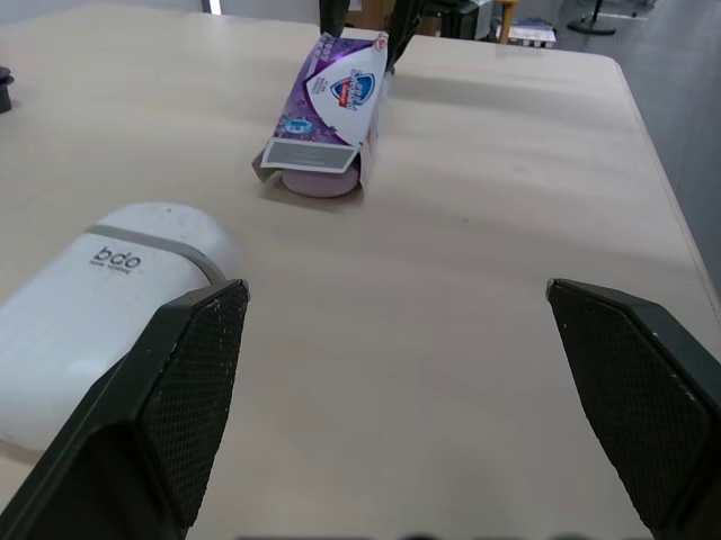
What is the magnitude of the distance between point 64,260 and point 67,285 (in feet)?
0.053

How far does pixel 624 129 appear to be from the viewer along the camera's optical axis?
1.223ft

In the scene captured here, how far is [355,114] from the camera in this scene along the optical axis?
27.7 centimetres

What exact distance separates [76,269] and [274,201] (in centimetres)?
12.6

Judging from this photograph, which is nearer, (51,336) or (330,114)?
(51,336)

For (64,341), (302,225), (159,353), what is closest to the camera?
(159,353)

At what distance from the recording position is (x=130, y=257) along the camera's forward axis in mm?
169

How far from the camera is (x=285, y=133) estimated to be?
0.274 metres

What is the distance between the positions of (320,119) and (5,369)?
20.9 centimetres

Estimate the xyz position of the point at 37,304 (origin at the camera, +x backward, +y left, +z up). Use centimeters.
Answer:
(-15.1, 11.3, -1.2)

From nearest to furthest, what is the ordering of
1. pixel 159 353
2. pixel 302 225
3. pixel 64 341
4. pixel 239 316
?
pixel 159 353 → pixel 239 316 → pixel 64 341 → pixel 302 225

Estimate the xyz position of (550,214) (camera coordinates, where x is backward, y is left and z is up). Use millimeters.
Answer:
(-269, -116, 35)

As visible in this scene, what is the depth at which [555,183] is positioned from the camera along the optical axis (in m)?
0.298

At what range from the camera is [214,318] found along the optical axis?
0.080 m

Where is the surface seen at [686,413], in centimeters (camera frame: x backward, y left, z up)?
(-6.0, -4.5, -2.0)

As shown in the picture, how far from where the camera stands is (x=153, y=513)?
6.3 centimetres

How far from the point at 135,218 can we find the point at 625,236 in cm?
26.2

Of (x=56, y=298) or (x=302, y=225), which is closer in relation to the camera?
(x=56, y=298)

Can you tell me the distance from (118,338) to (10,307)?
0.152 ft

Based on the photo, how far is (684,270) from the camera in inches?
9.22

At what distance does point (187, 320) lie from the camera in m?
0.072

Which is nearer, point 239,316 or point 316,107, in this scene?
point 239,316

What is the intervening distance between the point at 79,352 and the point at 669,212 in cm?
32.5
